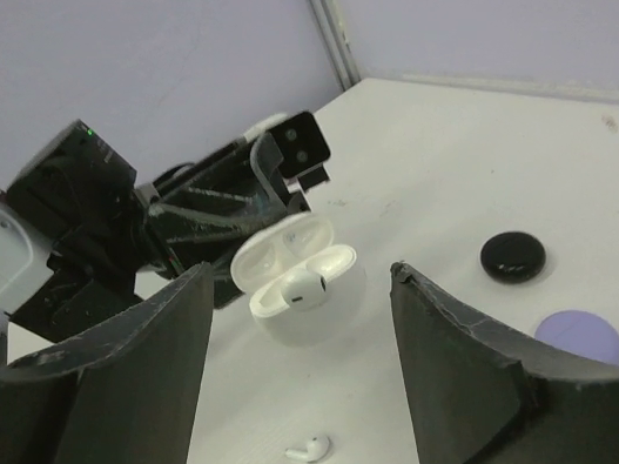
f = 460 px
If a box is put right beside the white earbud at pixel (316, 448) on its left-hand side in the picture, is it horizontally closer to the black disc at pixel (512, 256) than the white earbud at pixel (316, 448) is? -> no
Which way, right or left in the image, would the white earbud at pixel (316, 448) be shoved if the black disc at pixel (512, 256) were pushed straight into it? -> left
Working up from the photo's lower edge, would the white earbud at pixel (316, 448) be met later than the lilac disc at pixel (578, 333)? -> no
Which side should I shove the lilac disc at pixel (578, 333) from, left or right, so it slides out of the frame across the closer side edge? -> left
